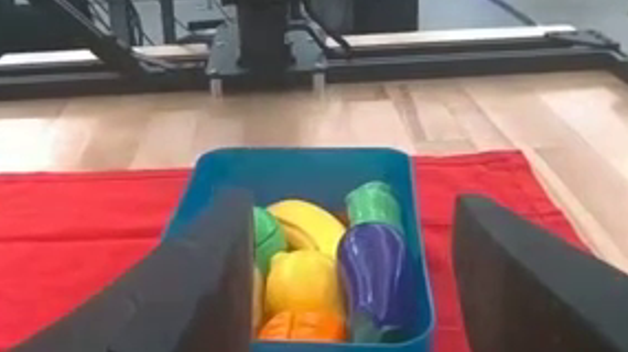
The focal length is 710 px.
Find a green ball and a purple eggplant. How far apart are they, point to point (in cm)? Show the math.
Green ball: pixel (272, 245), depth ≈ 39.3 cm
Purple eggplant: pixel (369, 247), depth ≈ 33.6 cm
Offset across the image ≈ 4.7 cm
Depth offset = 39.3 - 33.6 = 5.7 cm
Straight-line distance = √(offset across the image² + depth offset²) = √(4.7² + 5.7²) = 7.4 cm
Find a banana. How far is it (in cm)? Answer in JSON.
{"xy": [311, 227], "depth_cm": 41.1}
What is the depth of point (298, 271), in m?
0.353
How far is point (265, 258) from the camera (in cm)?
38.6
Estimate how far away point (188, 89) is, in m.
0.755
